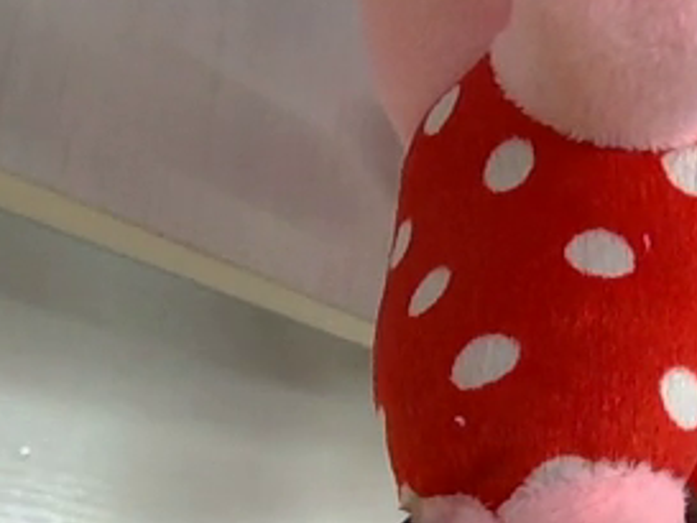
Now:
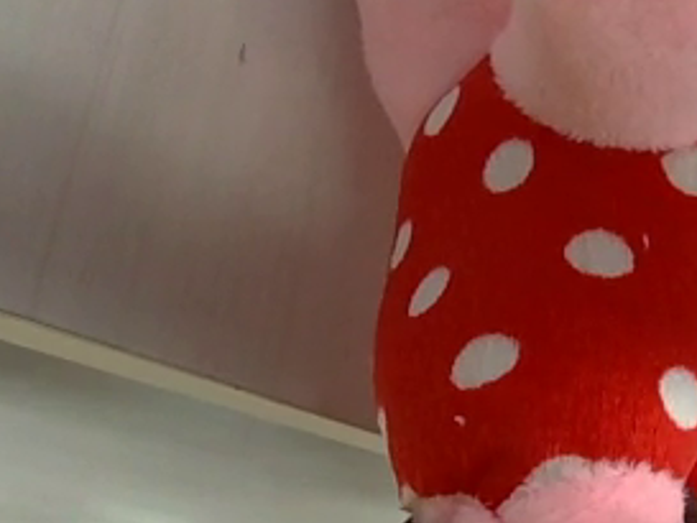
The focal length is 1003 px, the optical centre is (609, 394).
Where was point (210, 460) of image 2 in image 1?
[132, 342]
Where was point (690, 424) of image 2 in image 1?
moved
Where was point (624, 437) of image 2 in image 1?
moved
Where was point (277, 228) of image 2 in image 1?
[185, 108]
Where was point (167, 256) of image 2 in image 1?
[94, 123]
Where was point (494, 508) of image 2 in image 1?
moved
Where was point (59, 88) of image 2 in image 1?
out of view
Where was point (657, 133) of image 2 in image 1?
moved
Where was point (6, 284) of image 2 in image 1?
out of view
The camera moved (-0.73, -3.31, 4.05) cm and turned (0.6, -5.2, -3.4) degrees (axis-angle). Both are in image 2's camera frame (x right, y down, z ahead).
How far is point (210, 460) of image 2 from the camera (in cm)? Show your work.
Same point in image 1: (132, 342)
Lens distortion: small
Corrected for the turn = (132, 342) rotated by (-0.6, 5.2, 3.4) degrees = (243, 330)
Disparity in y = 330 - 460 = -130 px
Pixels from centre = 330 - 394 = -64 px
Depth = (focal length * move down - pixels from centre * move ahead) / disparity = (1003 * (-3.31) - (-64) * 4.05) / (-130) = (-3319.93 - (-259.2)) / (-130) = -3060.73 / (-130) = 23.5 cm
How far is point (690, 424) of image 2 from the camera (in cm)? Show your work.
Same point in image 1: it moved, so can't triangulate
Depth ≈ 12.1 cm
